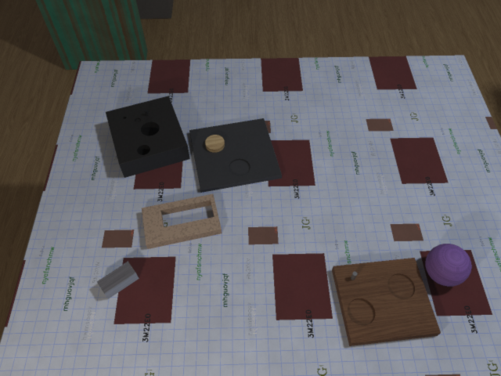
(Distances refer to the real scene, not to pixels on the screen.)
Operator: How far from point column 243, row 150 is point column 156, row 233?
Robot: Around 236 millimetres.
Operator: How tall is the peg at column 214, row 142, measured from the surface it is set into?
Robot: Around 9 millimetres.
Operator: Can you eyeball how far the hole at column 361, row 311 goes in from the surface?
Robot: Around 5 millimetres.
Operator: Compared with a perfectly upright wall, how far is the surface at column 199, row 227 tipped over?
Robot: Around 90°.
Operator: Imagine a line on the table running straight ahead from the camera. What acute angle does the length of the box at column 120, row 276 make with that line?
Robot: Around 51°.
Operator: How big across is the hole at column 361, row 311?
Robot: Around 42 millimetres.
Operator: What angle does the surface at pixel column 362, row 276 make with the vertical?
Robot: Around 90°.
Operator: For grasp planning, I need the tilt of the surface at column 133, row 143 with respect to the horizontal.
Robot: Around 0°.
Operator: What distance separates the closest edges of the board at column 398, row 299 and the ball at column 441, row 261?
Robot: Around 11 millimetres.
